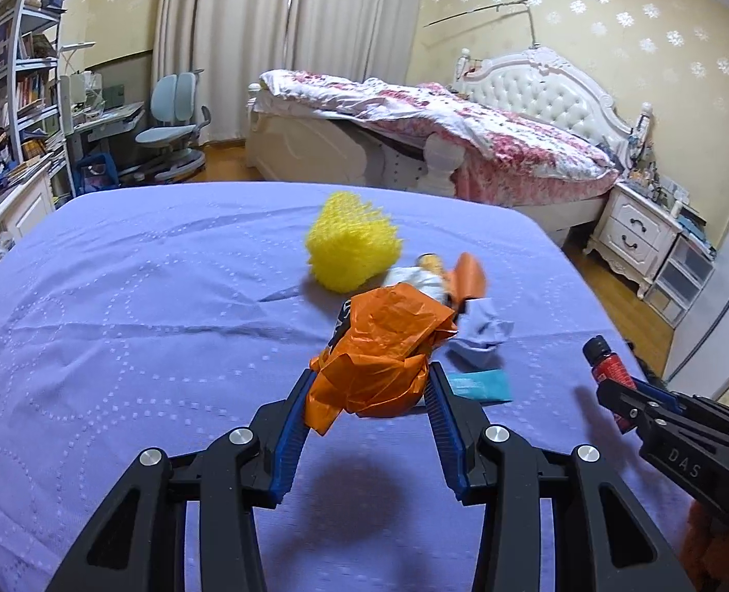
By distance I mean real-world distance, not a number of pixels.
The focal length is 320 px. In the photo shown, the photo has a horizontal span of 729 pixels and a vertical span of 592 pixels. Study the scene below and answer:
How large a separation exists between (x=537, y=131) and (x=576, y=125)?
0.79m

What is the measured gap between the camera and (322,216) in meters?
0.23

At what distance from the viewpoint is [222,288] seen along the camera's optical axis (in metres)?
0.23

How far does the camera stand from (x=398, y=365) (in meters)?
0.10

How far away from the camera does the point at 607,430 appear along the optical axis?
6.27 inches

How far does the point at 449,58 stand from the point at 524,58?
947 mm

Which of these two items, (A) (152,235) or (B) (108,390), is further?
(A) (152,235)

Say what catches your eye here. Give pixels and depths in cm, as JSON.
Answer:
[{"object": "crumpled orange bag", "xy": [382, 348], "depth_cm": 10.5}, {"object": "tufted white headboard", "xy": [547, 90], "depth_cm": 178.5}, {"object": "purple tablecloth", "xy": [135, 312], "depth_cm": 19.6}]

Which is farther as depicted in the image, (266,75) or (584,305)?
(266,75)

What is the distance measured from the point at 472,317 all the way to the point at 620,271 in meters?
2.03

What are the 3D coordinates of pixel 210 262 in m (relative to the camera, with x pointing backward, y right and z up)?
(-0.253, -0.134, 0.029)

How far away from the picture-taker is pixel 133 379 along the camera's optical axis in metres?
0.15

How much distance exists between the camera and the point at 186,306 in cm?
21.0

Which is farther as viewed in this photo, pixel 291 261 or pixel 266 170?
pixel 266 170

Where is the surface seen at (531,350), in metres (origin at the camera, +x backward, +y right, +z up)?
(-0.216, 0.127, -0.042)

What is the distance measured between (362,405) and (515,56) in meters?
3.03

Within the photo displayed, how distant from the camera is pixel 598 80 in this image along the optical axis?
56.40 inches

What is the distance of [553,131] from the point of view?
1.47 meters
